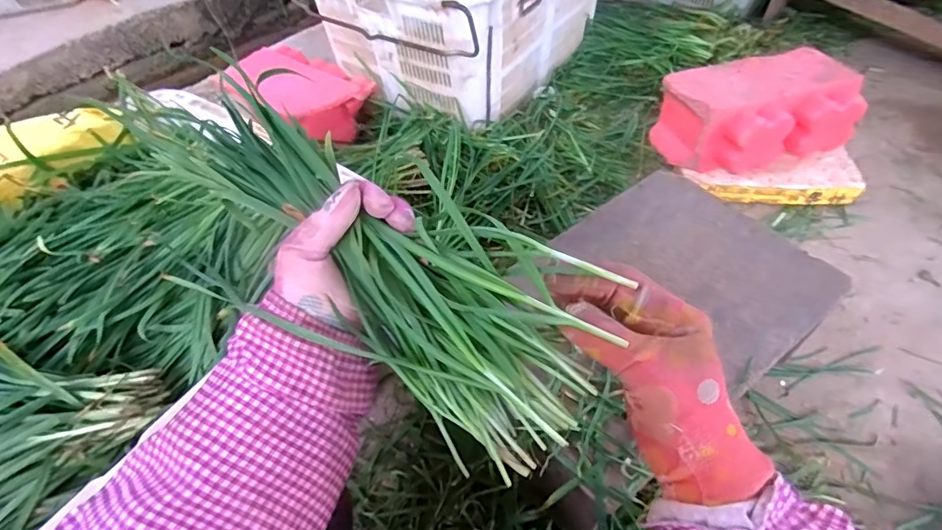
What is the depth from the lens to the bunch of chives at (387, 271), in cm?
31.2
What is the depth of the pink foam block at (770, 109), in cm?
94.2
